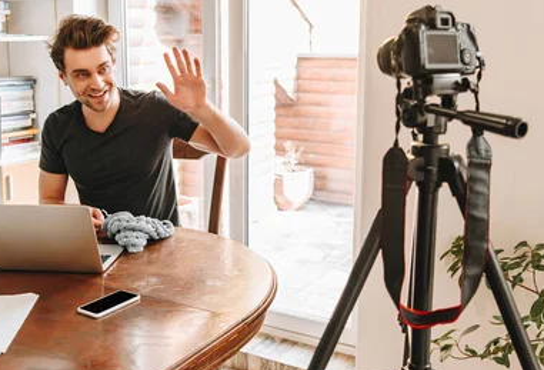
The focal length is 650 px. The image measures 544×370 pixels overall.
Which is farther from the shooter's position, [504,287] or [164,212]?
[164,212]

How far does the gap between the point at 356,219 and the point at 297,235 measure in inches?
20.6

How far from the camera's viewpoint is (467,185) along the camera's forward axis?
122 centimetres

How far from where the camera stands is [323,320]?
261cm

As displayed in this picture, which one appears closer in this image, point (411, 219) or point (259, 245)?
point (411, 219)

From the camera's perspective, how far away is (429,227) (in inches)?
50.6

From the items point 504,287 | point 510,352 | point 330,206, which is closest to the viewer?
point 504,287

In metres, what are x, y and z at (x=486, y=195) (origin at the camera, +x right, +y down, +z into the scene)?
(0.39, 0.02, 1.24)

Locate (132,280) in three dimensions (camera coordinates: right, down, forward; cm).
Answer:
(-30, 21, 139)

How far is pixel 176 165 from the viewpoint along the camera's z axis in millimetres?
2965

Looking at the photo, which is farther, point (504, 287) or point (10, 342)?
point (504, 287)

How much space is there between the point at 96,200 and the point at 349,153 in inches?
39.1

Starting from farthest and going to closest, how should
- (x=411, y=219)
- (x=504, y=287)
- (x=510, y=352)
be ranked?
(x=411, y=219) → (x=510, y=352) → (x=504, y=287)

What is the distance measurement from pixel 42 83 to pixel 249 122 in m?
1.02

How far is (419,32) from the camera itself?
45.8 inches

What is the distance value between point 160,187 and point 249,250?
1.90ft

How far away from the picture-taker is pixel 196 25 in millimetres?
2720

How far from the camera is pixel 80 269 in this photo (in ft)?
4.68

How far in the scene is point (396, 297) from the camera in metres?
1.31

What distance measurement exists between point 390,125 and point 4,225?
4.01ft

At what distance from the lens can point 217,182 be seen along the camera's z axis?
2.07 metres

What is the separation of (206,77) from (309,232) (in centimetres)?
77

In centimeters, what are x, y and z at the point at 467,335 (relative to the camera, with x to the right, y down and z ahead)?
(60, 46, 208)
